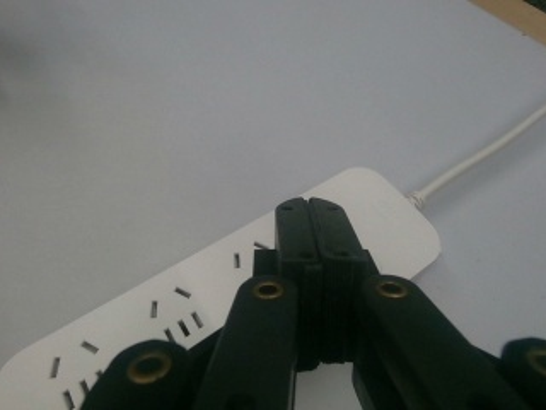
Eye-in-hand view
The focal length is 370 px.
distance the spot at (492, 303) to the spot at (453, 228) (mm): 48
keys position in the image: Not found
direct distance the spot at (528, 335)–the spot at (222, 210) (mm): 181
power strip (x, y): (186, 299)
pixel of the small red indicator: Not in the image
